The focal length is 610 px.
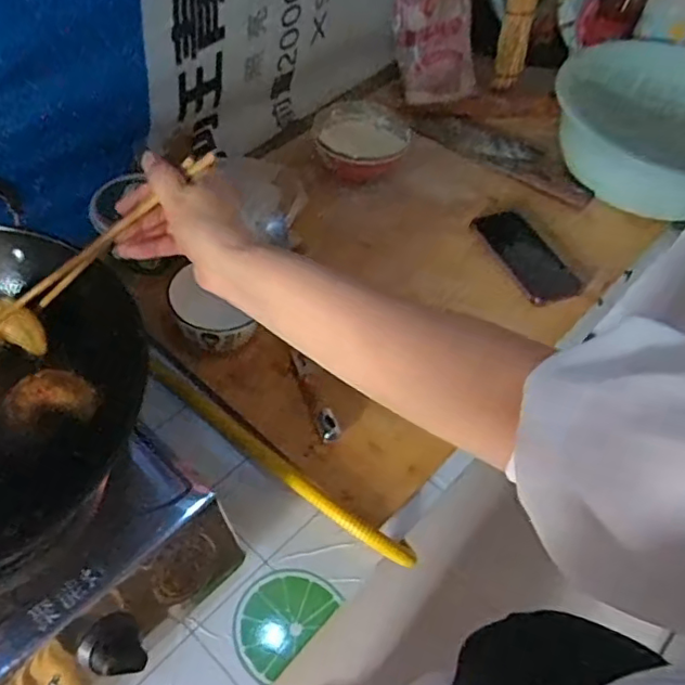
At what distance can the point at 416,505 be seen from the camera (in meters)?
0.688

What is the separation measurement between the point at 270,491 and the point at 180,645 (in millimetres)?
189

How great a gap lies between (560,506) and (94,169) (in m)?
0.633

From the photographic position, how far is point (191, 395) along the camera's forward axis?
69.1cm

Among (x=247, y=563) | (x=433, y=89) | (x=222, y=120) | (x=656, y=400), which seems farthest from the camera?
(x=433, y=89)

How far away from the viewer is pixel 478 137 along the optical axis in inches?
41.84

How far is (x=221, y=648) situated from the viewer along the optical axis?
0.544 m

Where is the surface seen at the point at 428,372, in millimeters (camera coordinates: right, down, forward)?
(50, 22, 409)

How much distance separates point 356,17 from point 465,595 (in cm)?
108.9

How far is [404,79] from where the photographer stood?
107.8cm

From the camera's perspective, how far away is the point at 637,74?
1.095m

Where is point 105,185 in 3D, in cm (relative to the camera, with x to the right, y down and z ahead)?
(-29.0, -18.5, 71.2)

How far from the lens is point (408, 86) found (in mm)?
1079

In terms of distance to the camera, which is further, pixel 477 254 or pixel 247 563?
pixel 477 254

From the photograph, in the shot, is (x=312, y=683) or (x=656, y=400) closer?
(x=656, y=400)

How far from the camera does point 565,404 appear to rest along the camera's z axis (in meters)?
0.347

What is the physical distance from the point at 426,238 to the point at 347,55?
0.329m

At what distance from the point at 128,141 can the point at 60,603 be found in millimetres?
544

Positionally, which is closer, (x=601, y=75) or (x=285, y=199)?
(x=285, y=199)

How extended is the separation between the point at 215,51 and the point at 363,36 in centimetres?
31.0

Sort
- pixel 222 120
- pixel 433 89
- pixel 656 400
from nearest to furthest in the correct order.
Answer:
pixel 656 400
pixel 222 120
pixel 433 89

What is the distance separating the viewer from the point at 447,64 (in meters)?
1.112

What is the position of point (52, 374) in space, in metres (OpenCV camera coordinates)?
(-0.257, 0.030, 0.500)
